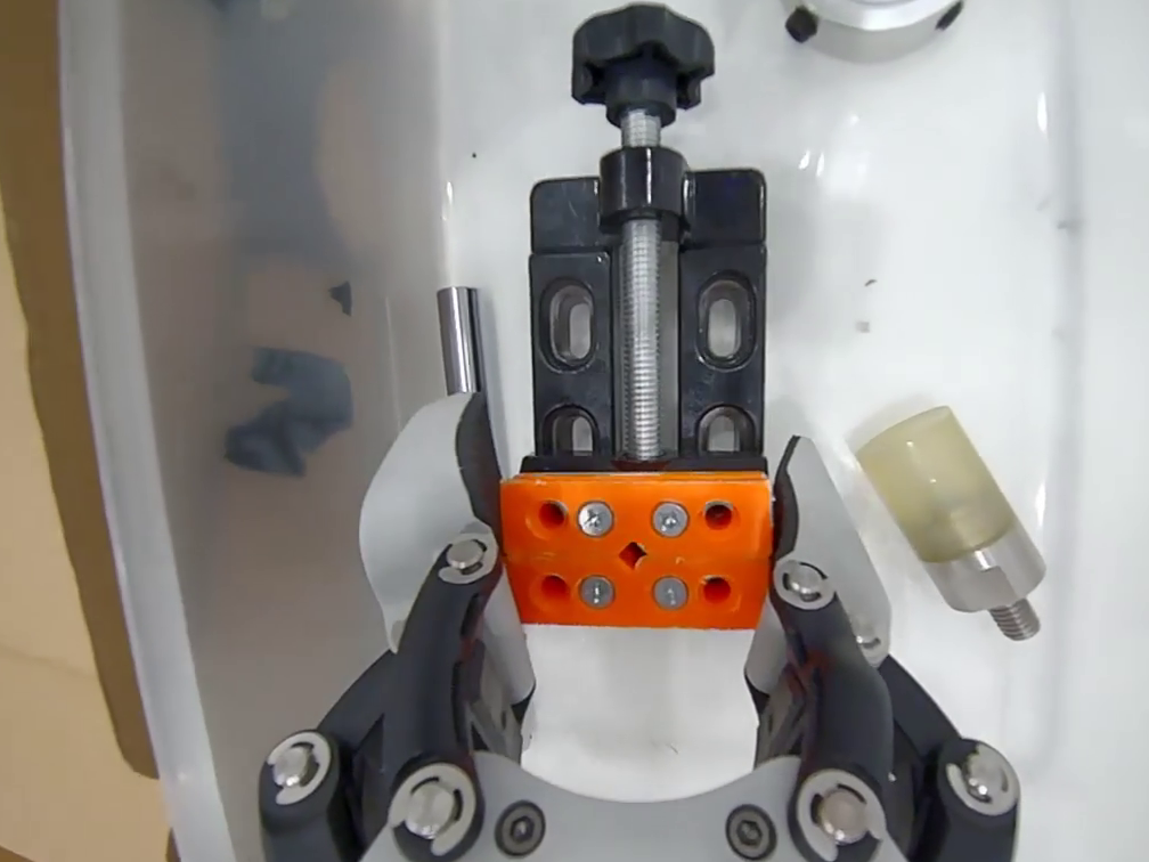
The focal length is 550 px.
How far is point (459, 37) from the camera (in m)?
0.161
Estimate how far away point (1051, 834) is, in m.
0.150
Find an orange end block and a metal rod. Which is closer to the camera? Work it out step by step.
Orange end block: at (719, 556), depth ≈ 10.7 cm
Metal rod: at (461, 339), depth ≈ 16.3 cm
Comparison: 10.7 < 16.3
Closer to the camera: orange end block
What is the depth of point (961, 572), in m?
0.127
